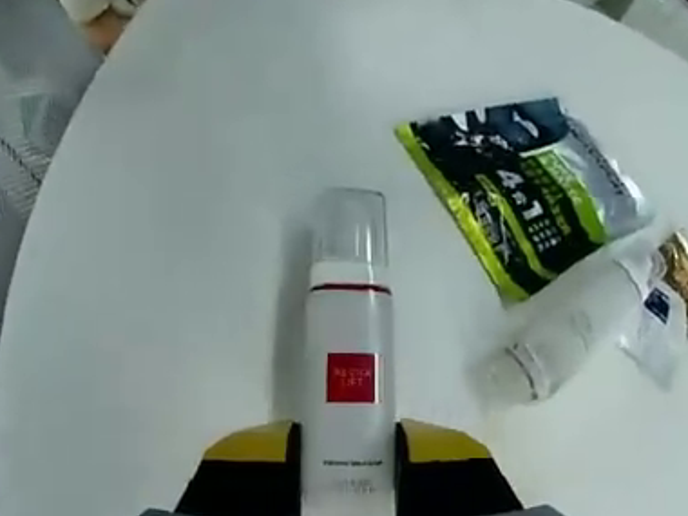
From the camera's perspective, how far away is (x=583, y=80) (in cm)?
28.5

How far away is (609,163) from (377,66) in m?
0.182

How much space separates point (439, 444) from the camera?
0.090m

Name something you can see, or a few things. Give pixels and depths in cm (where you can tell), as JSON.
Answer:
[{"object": "small gold-tipped sachet", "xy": [670, 296], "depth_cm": 17.7}, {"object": "white round table", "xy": [194, 183], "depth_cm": 17.7}, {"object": "white tube", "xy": [573, 328], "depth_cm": 13.1}, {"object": "green sachet", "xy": [525, 192], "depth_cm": 19.5}, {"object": "clear bottle", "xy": [350, 364]}]

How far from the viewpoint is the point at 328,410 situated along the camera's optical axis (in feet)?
0.338

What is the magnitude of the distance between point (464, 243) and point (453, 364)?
0.060m

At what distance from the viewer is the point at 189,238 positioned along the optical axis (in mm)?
163

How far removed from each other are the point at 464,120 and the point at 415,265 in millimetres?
110

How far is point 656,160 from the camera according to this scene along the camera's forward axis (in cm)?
24.8

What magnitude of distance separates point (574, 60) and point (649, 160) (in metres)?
0.136

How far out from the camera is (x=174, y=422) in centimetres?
12.6

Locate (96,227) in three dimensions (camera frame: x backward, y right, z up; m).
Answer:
(-0.159, -0.121, 0.015)

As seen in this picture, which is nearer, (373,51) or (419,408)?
(419,408)

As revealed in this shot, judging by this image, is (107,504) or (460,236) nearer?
(107,504)

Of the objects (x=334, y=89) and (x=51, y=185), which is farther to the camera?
(x=334, y=89)

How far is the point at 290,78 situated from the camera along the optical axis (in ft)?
0.729

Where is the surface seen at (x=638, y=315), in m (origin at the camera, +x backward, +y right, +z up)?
(-0.169, 0.166, -0.033)

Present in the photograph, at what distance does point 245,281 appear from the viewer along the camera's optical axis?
0.156 metres
